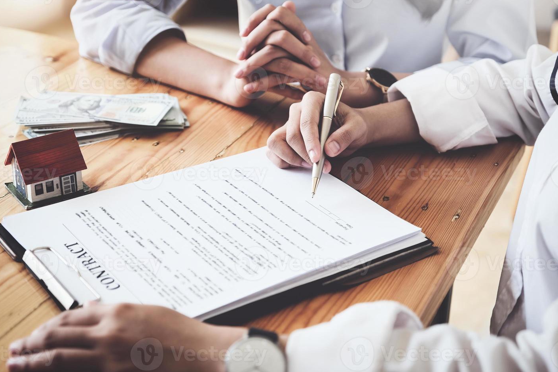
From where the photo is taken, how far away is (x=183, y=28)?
244cm

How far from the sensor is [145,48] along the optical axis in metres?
1.06

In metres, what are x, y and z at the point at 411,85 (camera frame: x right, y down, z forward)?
(0.25, -0.19, 0.86)

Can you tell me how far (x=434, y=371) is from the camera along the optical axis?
0.45 m

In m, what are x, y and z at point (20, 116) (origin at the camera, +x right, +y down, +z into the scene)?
(-0.46, -0.12, 0.83)

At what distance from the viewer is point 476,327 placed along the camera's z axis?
1.60 meters

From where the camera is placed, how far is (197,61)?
1.01 m

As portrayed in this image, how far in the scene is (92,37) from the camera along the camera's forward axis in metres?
1.06

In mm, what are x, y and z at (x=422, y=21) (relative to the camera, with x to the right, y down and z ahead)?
(375, -430, 1206)

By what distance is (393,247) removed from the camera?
590 millimetres

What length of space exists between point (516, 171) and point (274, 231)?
7.33ft

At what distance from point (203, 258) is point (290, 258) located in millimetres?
103

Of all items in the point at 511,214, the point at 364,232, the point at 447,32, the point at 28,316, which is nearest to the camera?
the point at 28,316

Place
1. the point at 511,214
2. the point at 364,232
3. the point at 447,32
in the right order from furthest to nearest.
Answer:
1. the point at 511,214
2. the point at 447,32
3. the point at 364,232

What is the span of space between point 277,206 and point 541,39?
2.09 m

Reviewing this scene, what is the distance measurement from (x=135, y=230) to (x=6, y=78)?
0.65m

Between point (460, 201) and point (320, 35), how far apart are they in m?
0.72

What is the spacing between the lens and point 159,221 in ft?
1.97

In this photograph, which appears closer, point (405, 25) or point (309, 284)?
point (309, 284)

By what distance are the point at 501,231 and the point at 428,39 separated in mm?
1175

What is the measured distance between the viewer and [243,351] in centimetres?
44

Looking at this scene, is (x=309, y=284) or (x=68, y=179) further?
(x=68, y=179)
